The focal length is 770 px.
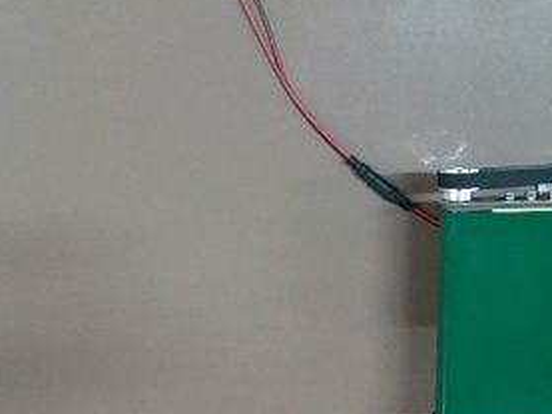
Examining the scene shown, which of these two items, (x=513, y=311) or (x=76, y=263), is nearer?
(x=513, y=311)

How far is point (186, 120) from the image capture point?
568mm

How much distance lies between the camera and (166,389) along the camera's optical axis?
597 millimetres

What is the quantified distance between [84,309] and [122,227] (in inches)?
2.81

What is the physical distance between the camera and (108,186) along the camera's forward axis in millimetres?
571

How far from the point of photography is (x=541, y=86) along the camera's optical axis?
0.58 meters

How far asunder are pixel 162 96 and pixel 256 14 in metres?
0.09

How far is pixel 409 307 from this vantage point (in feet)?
1.96

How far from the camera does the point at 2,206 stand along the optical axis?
0.57m

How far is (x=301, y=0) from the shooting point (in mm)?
560

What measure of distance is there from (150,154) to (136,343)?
0.15m

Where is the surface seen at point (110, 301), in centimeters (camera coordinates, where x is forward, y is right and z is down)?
(58.4, -12.8, 7.3)

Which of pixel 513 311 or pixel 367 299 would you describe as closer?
pixel 513 311

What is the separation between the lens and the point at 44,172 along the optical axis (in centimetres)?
56.6

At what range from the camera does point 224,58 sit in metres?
0.56

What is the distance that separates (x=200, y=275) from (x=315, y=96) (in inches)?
6.23

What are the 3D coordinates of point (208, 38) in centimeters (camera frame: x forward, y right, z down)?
(56.0, -5.0, -12.0)

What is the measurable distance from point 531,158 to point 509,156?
16mm

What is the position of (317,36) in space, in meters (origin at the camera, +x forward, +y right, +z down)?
(0.565, 0.028, -0.121)

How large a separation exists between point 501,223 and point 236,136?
0.635 ft
